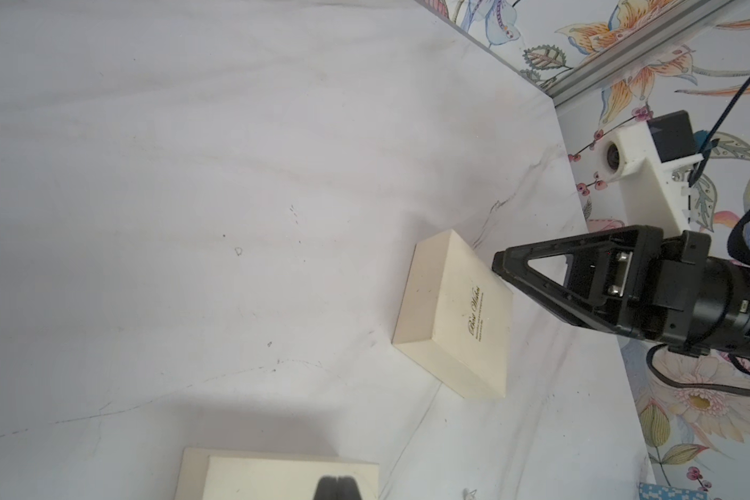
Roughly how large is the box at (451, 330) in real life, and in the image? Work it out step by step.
Physical span ≈ 10.6 cm
Opposite edges: (447, 384), (460, 237)
Span in the image = √((460 − 447)² + (384 − 237)²) = 148 px
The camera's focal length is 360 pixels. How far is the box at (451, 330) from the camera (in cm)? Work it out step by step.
Depth = focal length × physical span / span in the image = 360 × 10.6 / 148 = 25.8 cm
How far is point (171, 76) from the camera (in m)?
0.200
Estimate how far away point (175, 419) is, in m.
0.165
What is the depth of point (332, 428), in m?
0.213
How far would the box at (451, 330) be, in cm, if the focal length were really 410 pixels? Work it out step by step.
Depth = focal length × physical span / span in the image = 410 × 10.6 / 148 = 29.4 cm
